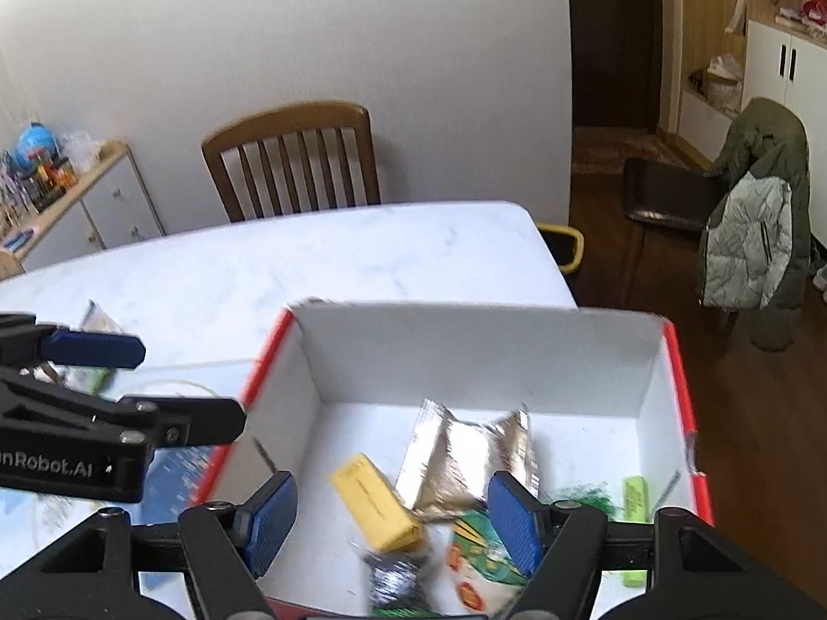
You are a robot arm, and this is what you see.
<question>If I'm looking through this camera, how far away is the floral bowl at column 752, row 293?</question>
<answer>I can't see the floral bowl here.</answer>
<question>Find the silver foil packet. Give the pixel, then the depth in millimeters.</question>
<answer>column 457, row 452, 336 mm</answer>
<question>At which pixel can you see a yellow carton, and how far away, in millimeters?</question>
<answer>column 376, row 510, 312 mm</answer>
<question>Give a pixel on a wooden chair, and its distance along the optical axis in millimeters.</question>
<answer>column 295, row 157, 1189 mm</answer>
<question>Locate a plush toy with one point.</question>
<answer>This photo doesn't show any plush toy.</answer>
